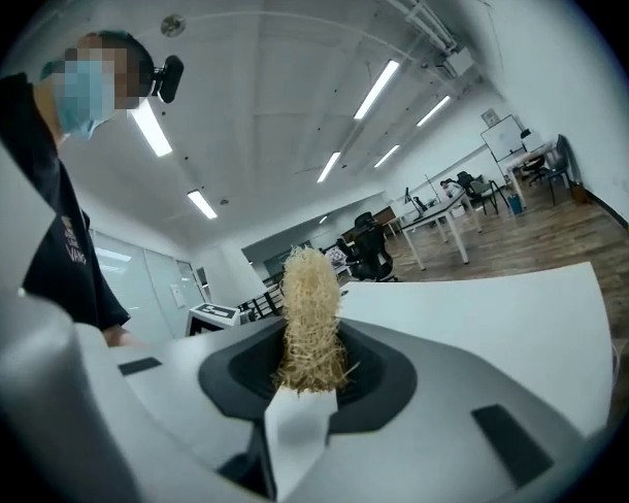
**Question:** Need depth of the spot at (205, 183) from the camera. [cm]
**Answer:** 324.8

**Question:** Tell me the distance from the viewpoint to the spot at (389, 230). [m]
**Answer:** 6.023

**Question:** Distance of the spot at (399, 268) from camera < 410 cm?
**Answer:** yes

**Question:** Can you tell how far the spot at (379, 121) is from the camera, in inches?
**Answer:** 133.7

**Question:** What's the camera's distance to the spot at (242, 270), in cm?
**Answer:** 39.6

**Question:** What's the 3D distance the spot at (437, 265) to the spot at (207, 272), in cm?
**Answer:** 272.1

